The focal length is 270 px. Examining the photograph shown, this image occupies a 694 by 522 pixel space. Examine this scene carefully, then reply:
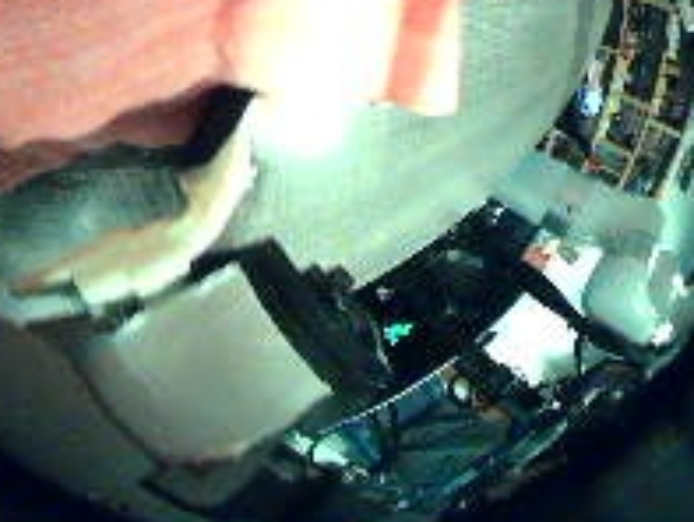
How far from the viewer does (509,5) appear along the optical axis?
83 mm

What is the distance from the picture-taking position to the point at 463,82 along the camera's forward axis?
0.323 ft

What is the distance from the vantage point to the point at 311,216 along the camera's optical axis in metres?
0.105

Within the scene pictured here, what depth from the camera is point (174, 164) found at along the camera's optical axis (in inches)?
2.28

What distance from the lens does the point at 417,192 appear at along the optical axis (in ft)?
0.453

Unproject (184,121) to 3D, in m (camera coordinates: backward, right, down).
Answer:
(-0.052, -0.039, -0.028)

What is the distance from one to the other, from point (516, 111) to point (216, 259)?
0.196 metres

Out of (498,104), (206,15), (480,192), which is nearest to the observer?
(206,15)

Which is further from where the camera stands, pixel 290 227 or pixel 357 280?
pixel 357 280

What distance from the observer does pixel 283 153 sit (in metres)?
0.074

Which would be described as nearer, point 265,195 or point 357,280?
point 265,195

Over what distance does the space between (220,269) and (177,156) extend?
0.056m

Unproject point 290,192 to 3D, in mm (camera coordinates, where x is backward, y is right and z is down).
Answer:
(-88, -18, -22)

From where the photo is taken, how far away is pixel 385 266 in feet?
0.612

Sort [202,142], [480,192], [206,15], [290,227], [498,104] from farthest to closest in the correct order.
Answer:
[480,192]
[498,104]
[290,227]
[202,142]
[206,15]

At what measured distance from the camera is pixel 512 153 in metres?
0.204

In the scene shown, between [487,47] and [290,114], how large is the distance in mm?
102

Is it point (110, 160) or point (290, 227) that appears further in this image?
point (290, 227)

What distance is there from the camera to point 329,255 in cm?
13.5

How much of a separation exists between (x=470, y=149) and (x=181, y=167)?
14.6 centimetres

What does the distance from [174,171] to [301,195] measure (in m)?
0.044

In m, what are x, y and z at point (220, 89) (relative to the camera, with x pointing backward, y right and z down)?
(-0.050, -0.030, -0.036)

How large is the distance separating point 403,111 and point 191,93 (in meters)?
0.074
